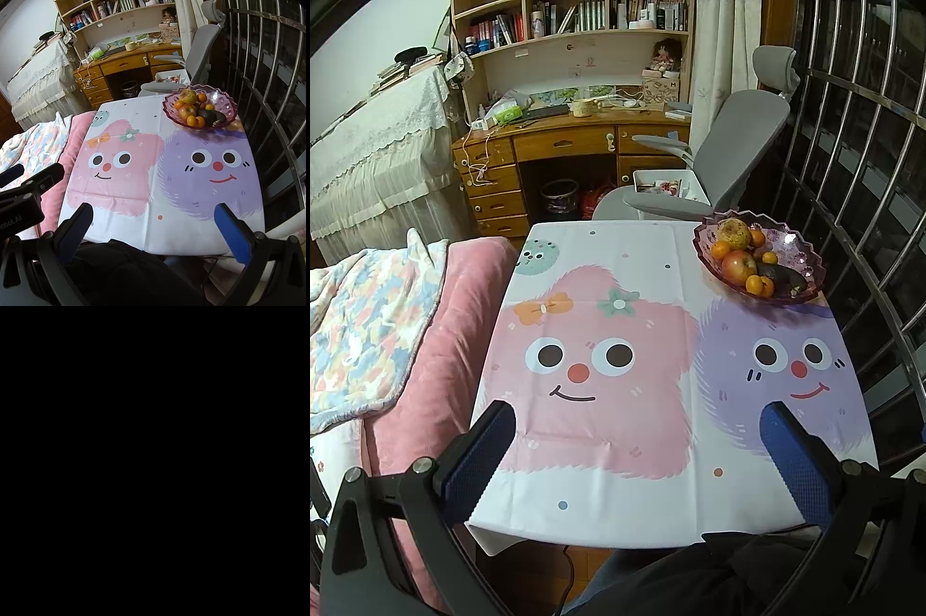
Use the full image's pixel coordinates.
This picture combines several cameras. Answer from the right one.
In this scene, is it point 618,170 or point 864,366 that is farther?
point 618,170

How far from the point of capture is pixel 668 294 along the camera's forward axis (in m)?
0.541

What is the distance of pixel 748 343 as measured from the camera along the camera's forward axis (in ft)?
1.526

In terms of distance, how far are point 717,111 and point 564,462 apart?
1.222 m

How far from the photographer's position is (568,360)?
0.464m

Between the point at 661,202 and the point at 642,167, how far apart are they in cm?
71.2

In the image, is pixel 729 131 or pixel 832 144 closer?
pixel 832 144

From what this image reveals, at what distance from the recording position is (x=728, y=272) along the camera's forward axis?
0.498 meters

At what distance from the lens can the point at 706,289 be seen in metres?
0.546

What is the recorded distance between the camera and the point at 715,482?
0.329 meters

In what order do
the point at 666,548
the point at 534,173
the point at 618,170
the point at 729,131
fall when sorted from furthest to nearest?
1. the point at 534,173
2. the point at 618,170
3. the point at 729,131
4. the point at 666,548

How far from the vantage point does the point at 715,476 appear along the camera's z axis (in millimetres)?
335

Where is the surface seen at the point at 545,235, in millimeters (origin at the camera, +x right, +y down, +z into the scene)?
(-176, -177, 679)

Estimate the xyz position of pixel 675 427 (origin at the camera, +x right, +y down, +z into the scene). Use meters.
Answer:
(0.082, 0.169, 0.385)

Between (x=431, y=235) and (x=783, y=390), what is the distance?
1.834 m

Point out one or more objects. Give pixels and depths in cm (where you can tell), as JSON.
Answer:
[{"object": "cartoon-cloth table", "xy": [616, 455], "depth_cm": 36.4}, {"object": "dark avocado", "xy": [781, 277], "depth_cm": 49.3}, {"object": "red apple", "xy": [738, 265], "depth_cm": 48.4}, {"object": "scalloped pink glass bowl", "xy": [801, 247]}]

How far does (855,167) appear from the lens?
0.487 metres

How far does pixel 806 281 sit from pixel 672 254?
11.35 inches
